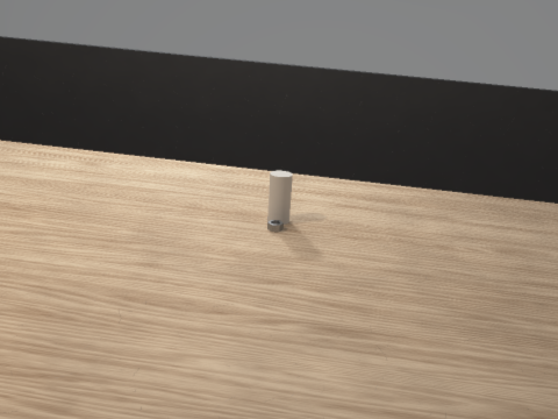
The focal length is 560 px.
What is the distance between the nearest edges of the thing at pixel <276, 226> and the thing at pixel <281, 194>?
0.7 cm

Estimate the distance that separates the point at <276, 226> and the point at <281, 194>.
3.8 cm

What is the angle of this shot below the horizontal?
20°

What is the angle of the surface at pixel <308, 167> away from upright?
0°

